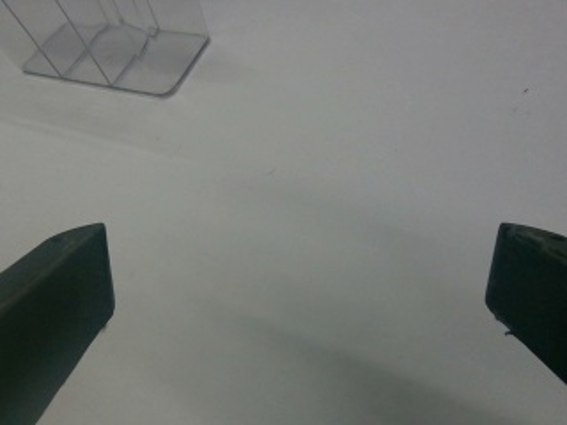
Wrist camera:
Q1. closer one? the spot at 240,100 / the spot at 349,225
A1. spot at 349,225

Q2. Find the distance between the spot at 66,121 and the camera. [mm] Leave out the unit.
A2. 221

Q3. Does the camera see the spot at 486,80 at a greater distance than the spot at 367,255? Reply YES or NO.
A3. YES

Q4. Checking: how far is the spot at 46,363 from the spot at 240,100, in mm? Leave out the unit.
A4. 173

